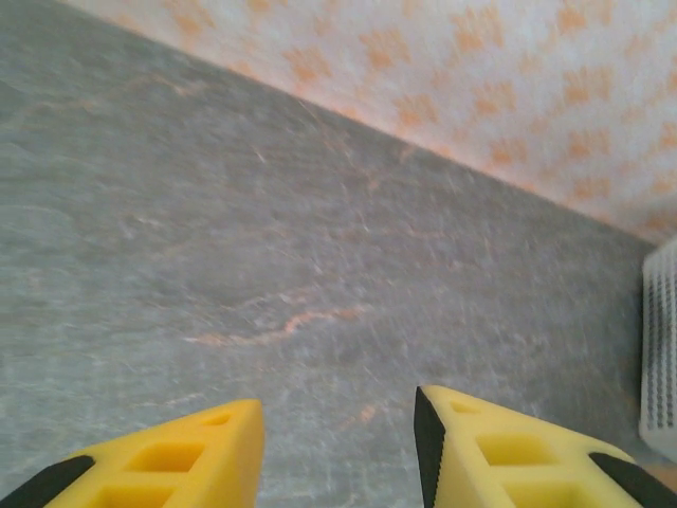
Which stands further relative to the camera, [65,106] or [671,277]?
[671,277]

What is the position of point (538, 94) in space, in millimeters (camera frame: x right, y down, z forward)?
(233, -182, 468)

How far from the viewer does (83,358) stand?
341mm

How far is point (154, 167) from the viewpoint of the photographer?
42.0cm

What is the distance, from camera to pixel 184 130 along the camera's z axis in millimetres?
446

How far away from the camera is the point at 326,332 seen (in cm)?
41.9

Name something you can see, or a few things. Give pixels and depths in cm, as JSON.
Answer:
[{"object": "white lattice basket", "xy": [661, 350], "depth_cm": 51.3}]

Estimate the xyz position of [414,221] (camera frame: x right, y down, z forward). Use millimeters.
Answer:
(98, -40, 506)

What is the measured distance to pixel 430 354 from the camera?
1.475 feet

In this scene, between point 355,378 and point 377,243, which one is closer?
point 355,378

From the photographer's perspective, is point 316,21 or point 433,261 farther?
point 433,261

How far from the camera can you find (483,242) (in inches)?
20.92

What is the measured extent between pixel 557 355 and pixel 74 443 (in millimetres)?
513

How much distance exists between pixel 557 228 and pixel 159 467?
2.067 feet

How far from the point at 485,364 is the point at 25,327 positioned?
44.7 centimetres

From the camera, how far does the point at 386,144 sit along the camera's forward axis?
0.54 meters

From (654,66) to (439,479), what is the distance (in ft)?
1.68

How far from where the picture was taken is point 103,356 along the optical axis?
34.7 centimetres
